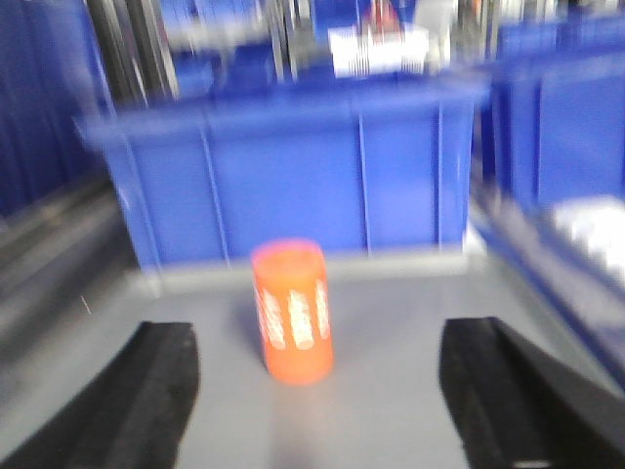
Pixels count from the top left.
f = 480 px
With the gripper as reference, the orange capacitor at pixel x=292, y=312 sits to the left.
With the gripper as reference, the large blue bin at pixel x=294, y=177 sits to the left.
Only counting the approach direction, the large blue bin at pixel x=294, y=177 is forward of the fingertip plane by 32 centimetres.
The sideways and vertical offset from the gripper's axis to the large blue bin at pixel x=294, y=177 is 1 centimetre left and 5 centimetres down.
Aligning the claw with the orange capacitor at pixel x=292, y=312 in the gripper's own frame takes 1 centimetre to the left and 9 centimetres down.
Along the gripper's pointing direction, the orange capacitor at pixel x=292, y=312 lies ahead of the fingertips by 15 centimetres.
